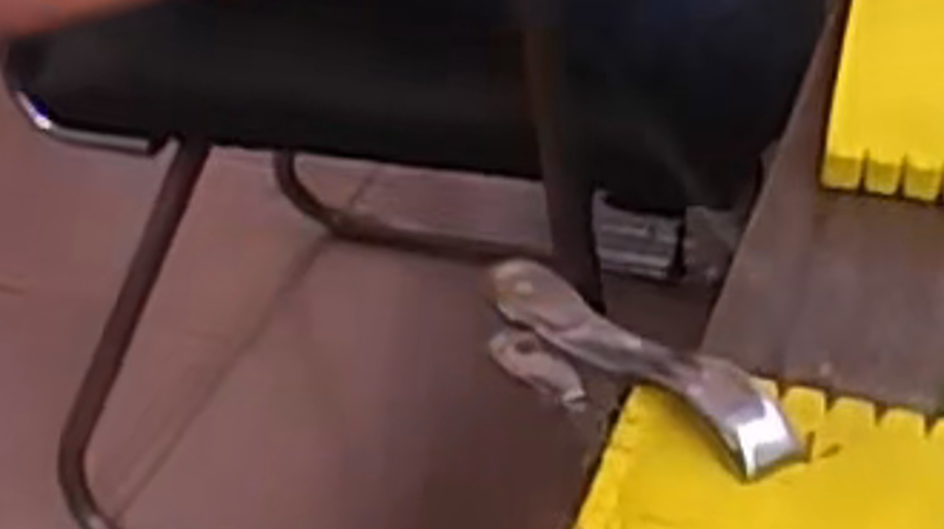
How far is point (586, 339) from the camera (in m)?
0.427
